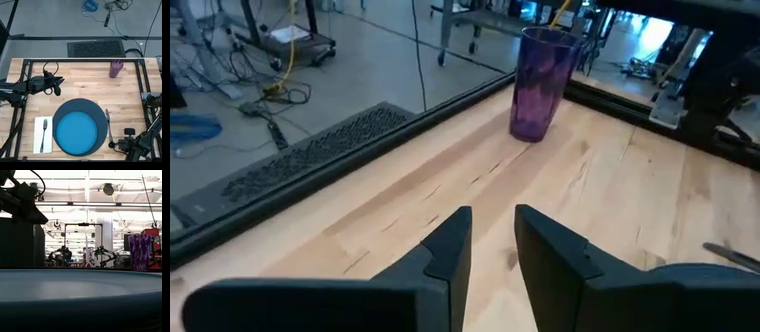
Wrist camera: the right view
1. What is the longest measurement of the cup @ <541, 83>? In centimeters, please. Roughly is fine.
About 17 centimeters.
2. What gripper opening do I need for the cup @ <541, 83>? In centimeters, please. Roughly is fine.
About 7 centimeters.
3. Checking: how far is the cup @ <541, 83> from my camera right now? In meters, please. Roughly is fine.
About 0.42 meters.
